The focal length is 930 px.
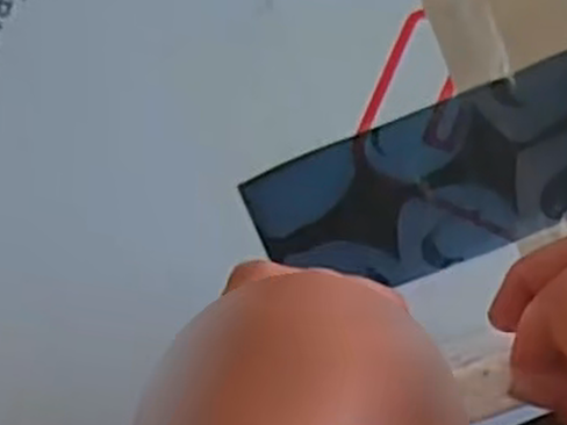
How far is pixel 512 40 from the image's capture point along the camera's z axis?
14.03 inches

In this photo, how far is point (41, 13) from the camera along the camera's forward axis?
1.317 ft

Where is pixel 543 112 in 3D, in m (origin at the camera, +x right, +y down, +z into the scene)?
(0.100, -0.039, 0.351)

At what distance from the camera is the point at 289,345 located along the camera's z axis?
0.769 feet

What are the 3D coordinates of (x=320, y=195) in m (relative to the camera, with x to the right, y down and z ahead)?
(0.016, -0.006, 0.363)

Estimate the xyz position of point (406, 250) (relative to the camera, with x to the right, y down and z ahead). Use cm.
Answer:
(4.8, 1.4, 35.5)

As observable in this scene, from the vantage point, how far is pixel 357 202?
360 millimetres

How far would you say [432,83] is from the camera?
1.184 ft

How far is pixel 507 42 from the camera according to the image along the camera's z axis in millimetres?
356

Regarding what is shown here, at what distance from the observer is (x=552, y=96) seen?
351 millimetres

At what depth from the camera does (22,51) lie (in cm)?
40.2

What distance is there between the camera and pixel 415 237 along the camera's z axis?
355 millimetres
